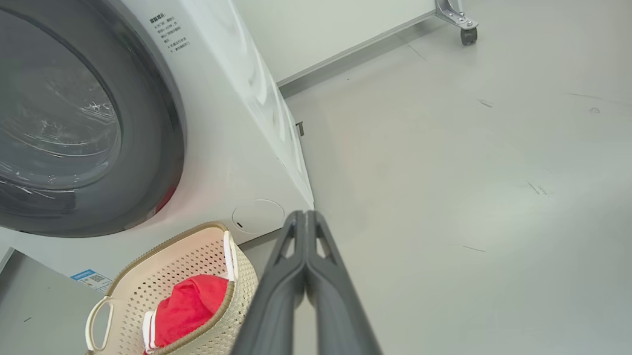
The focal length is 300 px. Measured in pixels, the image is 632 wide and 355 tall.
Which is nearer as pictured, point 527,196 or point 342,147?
point 527,196

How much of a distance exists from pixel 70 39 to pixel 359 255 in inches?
21.17

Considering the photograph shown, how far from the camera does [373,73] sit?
105.3 centimetres

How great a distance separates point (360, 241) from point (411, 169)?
0.21m

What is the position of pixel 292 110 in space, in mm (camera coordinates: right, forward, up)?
(-87, 1080, 238)

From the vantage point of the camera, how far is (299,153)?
0.81 meters

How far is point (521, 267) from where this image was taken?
44.9cm

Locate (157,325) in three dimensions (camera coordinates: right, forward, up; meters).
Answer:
(-0.287, 0.480, -0.266)

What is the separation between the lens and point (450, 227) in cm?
54.0

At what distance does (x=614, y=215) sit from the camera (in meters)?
0.46

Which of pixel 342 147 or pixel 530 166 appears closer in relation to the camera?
pixel 530 166

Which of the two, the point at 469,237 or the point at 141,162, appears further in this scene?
the point at 469,237

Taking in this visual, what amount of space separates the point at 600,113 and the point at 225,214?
29.81 inches

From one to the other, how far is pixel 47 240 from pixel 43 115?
0.27m

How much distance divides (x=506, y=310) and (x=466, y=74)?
658mm

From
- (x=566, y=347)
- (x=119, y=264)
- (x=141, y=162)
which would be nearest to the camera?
(x=566, y=347)

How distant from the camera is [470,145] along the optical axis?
26.28 inches

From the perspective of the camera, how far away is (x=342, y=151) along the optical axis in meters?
0.82

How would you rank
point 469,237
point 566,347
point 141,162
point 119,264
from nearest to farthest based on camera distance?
point 566,347, point 141,162, point 469,237, point 119,264

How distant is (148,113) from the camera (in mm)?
401

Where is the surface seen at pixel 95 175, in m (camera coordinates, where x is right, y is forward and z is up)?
(-0.391, 0.491, 0.006)

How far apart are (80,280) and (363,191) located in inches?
27.50

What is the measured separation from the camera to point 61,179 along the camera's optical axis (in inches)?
19.38
